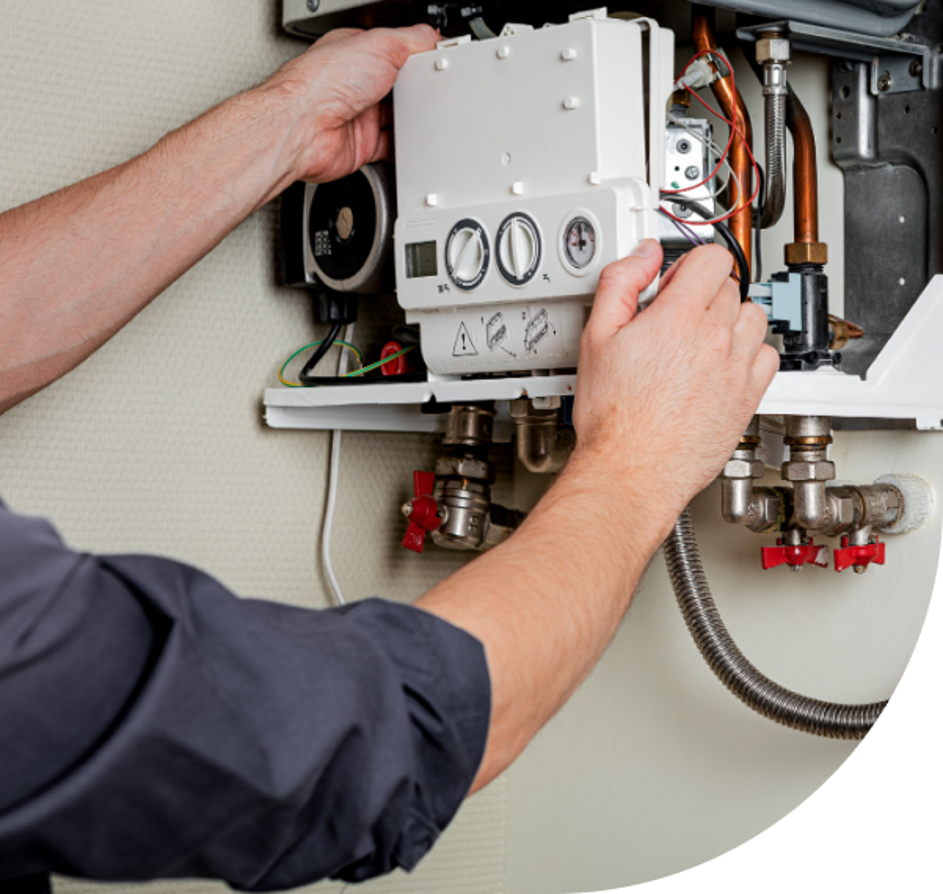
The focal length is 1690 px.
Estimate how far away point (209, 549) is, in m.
1.497
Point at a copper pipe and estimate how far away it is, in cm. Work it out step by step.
Location: (738, 141)
Edges: (703, 7), (750, 267)
Size in the image = √((750 − 703)² + (267 − 7)²) = 264 px
Actual size ≈ 21.0 cm
Distance from the camera = focal length × actual size / size in the image = 1690 × 21.0 / 264 = 134.4 cm
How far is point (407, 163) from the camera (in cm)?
131.9
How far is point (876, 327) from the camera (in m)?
1.433
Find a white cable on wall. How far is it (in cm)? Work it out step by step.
Location: (334, 483)
Edges: (334, 599), (350, 323)
Size in the image = √((350 − 334)² + (599 − 323)²) = 276 px
Actual size ≈ 25.6 cm
Distance from the camera = focal length × actual size / size in the image = 1690 × 25.6 / 276 = 156.8 cm
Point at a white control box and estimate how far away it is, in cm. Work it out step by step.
Location: (523, 184)
Edges: (451, 372), (592, 18)
Size in the image = √((592 − 451)² + (372 − 18)²) = 381 px
Actual size ≈ 28.2 cm
Distance from the camera = focal length × actual size / size in the image = 1690 × 28.2 / 381 = 125.1 cm
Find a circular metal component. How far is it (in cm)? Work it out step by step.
Location: (350, 231)
Edges: (345, 290), (355, 171)
Size in the image = √((355 − 345)² + (290 − 171)²) = 119 px
Actual size ≈ 10.0 cm
Distance from the camera = focal length × actual size / size in the image = 1690 × 10.0 / 119 = 142.0 cm
